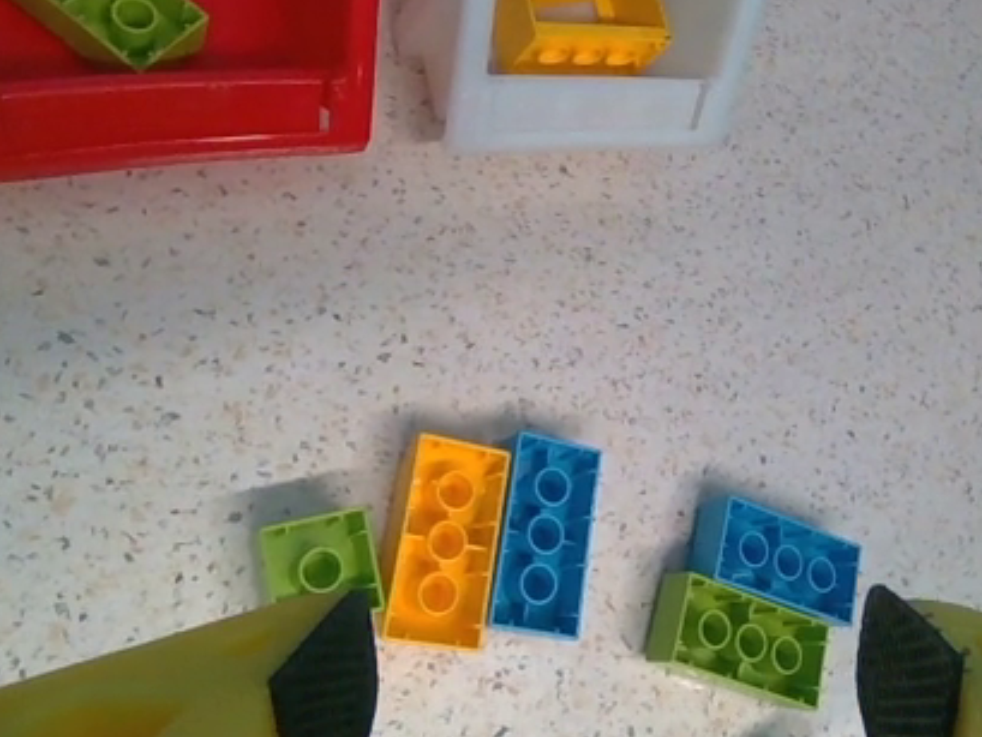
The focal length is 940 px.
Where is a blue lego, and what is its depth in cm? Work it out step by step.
Position in the image: (759, 550)
Endpoints: (764, 595), (793, 519)
Size in pixels = √((793 − 764)² + (595 − 519)²) = 81 px
Actual size ≈ 3.1 cm
Depth = focal length × actual size / size in pixels = 940 × 3.1 / 81 = 36.0 cm
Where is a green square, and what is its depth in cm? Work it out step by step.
Position in the image: (315, 555)
Endpoints: (266, 575), (375, 557)
Size in pixels = √((375 − 266)² + (575 − 557)²) = 110 px
Actual size ≈ 3.2 cm
Depth = focal length × actual size / size in pixels = 940 × 3.2 / 110 = 27.3 cm
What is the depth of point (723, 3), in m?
0.359
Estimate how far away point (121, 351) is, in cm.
28.7
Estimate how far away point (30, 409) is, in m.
0.271
